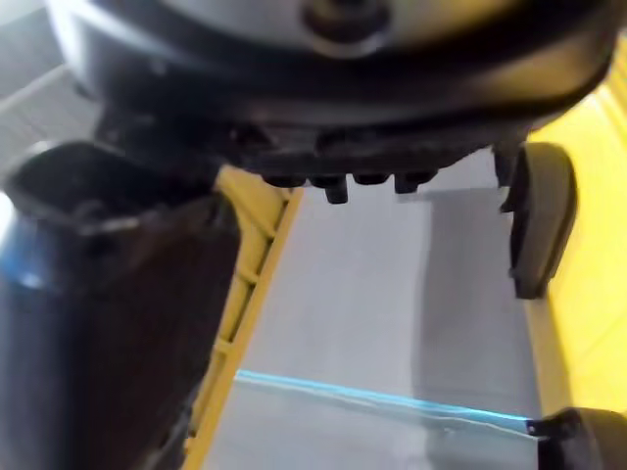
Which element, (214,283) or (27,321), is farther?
(214,283)

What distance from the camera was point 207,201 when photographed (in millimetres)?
64

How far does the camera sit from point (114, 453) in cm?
6.1

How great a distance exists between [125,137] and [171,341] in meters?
0.04

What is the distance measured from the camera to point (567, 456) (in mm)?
176

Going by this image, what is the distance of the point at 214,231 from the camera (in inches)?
2.66

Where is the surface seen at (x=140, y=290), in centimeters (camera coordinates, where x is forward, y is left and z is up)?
(5.7, 3.5, -1.0)

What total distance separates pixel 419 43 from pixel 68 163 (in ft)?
0.21

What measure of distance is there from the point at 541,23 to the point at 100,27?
0.07 meters

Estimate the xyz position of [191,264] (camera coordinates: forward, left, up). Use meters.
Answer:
(0.065, 0.028, -0.006)

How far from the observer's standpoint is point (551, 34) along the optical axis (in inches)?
1.76

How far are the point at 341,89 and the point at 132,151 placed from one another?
0.04 metres

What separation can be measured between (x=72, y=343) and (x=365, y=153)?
6.5 cm

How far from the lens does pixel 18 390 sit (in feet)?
0.17

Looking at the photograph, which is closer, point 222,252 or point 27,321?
point 27,321

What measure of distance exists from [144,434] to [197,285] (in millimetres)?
36

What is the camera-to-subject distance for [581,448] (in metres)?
0.17

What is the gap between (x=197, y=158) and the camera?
62 millimetres

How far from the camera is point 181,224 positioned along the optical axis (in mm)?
60

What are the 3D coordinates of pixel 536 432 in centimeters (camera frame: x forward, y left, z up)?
(20.5, -15.3, -13.6)
